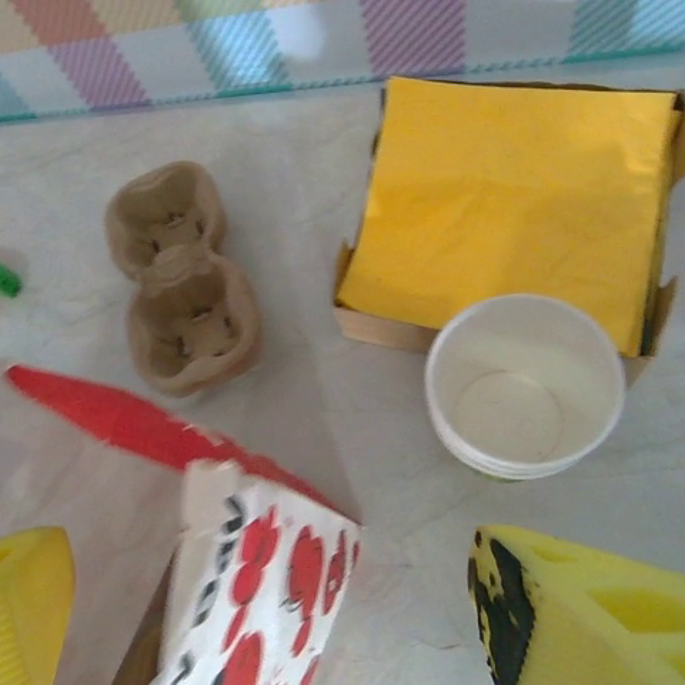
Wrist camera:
[request] The brown moulded-pulp cup carrier @ x=191, y=313 — how far ahead of the fingertips along the approach axis? Tell me briefly.
[reply] Roughly 0.383 meters ahead of the tips.
[request] Left of the end effector or right of it, where's the brown moulded-pulp cup carrier @ x=191, y=313? Tell me briefly.
[reply] Should be left.
